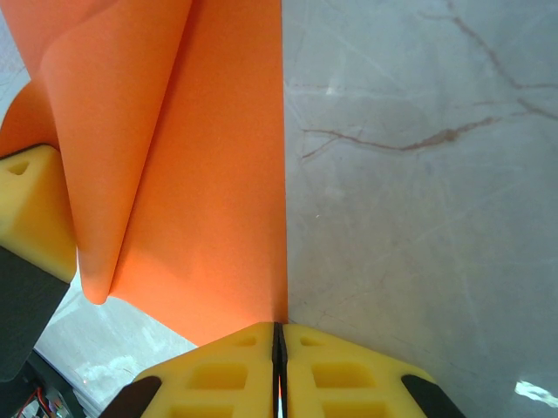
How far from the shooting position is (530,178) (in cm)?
4.5

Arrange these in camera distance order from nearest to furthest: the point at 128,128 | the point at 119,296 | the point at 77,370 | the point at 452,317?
the point at 452,317, the point at 128,128, the point at 119,296, the point at 77,370

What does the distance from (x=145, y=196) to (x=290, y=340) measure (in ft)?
0.198

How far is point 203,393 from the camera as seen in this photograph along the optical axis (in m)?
0.058

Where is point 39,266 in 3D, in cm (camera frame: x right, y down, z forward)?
(-6.4, 1.6, 9.3)

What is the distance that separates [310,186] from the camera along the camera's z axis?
6.7 centimetres

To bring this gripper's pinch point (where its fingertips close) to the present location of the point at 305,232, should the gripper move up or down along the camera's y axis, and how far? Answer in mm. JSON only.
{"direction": "up", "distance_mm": 30}

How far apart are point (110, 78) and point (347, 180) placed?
0.180 ft

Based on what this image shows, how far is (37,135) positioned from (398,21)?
103 mm

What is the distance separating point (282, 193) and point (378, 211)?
0.068 ft

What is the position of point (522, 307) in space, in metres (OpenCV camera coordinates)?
(0.039, 0.015, 0.053)

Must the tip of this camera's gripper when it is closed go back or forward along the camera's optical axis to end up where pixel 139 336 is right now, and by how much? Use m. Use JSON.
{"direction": "forward", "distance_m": 0.066}

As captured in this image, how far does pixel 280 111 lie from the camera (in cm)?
6.4

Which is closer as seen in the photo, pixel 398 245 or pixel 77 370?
pixel 398 245

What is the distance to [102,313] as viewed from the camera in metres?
0.177

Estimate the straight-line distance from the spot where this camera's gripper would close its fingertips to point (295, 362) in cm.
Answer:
2.6

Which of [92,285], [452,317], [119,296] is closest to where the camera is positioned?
[452,317]

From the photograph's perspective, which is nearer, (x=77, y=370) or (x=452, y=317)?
(x=452, y=317)

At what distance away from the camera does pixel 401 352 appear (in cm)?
7.1

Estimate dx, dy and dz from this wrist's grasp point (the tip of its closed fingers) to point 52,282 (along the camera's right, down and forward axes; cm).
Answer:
(-6.7, -1.4, 0.7)

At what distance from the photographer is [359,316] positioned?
74 mm

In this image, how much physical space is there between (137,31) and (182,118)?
2.0 centimetres

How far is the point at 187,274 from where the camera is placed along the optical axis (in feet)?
0.356

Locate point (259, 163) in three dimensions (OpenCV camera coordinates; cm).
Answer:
(-0.3, -1.0, 7.2)

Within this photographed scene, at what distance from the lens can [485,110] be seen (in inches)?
1.78

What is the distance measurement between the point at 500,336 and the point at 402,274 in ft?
0.059

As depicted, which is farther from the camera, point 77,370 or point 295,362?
point 77,370
